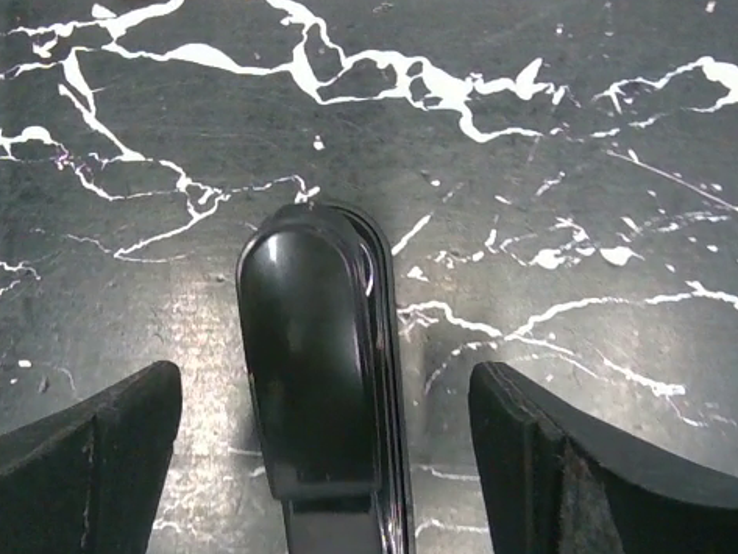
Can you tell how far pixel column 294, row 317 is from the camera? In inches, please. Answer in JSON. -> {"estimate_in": 5.1}
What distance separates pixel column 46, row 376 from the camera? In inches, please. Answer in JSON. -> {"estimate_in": 7.7}
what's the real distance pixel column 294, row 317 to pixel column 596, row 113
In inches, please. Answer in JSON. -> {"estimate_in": 5.1}
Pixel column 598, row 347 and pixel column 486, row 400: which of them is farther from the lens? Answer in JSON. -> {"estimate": "pixel column 598, row 347"}
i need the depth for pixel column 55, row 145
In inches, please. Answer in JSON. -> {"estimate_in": 7.8}
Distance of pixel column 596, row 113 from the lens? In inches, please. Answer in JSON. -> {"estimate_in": 7.8}
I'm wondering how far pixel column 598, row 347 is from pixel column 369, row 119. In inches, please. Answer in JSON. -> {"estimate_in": 4.1}
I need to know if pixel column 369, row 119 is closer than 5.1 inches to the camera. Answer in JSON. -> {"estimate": false}
